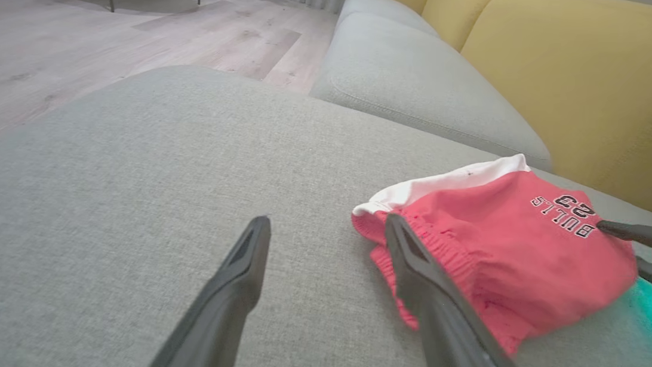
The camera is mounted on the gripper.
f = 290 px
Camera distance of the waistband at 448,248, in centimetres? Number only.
16.4
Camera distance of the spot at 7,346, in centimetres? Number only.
12.6
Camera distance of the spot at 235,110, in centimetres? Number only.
33.3
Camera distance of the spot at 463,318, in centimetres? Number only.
6.4
